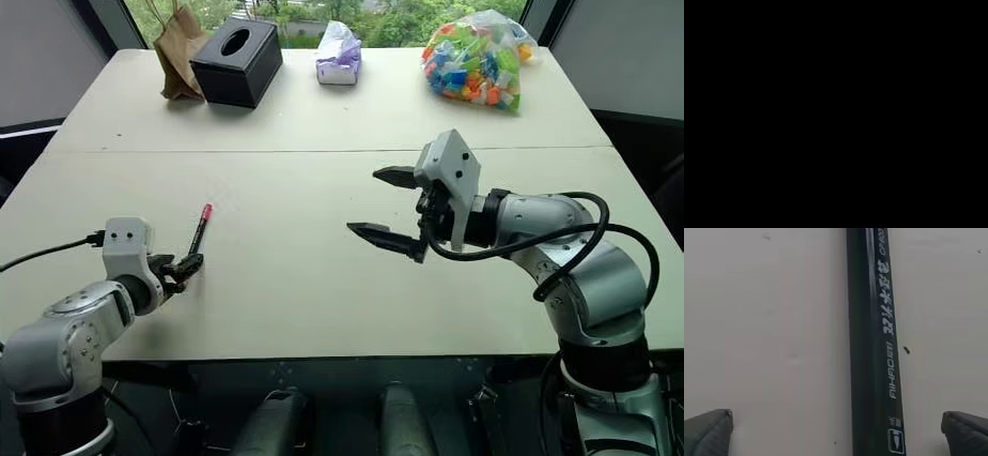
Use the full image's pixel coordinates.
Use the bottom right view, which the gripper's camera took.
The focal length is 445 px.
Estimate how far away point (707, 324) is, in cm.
11.6
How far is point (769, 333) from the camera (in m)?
0.12
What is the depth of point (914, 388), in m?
0.11
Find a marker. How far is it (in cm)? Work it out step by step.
Location: (875, 347)
Edge pixels: (850, 391), (901, 389)
Span in pixels = sqrt((901 - 850)^2 + (391 - 389)^2) = 51 px
Real span ≈ 1.2 cm
Depth = focal length * real span / span in pixels = 445 * 1.2 / 51 = 10.5 cm
